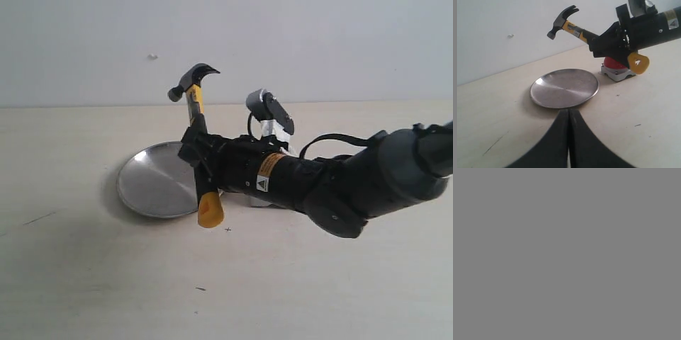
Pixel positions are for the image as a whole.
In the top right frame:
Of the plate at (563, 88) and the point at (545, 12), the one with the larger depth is the point at (545, 12).
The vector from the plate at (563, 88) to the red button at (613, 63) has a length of 0.163m.
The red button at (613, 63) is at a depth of 0.511m.
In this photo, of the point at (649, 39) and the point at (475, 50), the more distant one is the point at (475, 50).
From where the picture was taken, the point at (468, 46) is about 0.600m away.
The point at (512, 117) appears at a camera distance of 0.440m.
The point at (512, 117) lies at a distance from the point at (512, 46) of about 0.327m.
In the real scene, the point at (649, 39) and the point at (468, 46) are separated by 0.577m, point to point.
